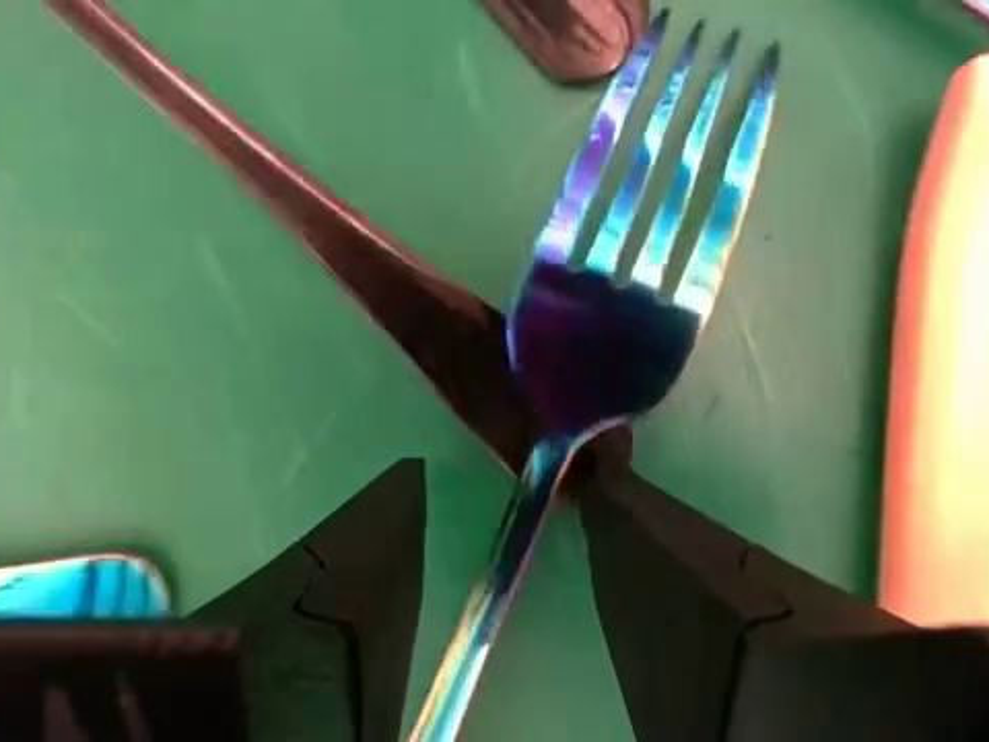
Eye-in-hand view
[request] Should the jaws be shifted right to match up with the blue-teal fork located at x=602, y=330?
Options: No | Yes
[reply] Yes
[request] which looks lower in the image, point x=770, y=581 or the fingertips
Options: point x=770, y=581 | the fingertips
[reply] point x=770, y=581
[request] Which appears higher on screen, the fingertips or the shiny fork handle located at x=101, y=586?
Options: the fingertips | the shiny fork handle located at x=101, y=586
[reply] the fingertips
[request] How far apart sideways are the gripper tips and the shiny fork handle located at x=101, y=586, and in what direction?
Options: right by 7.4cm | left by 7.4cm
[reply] left by 7.4cm
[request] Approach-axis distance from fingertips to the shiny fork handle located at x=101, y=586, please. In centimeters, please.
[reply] 0.6cm
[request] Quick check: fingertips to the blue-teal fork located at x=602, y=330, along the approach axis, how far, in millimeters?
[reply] 6mm
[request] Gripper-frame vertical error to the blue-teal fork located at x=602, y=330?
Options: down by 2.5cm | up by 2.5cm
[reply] up by 2.5cm
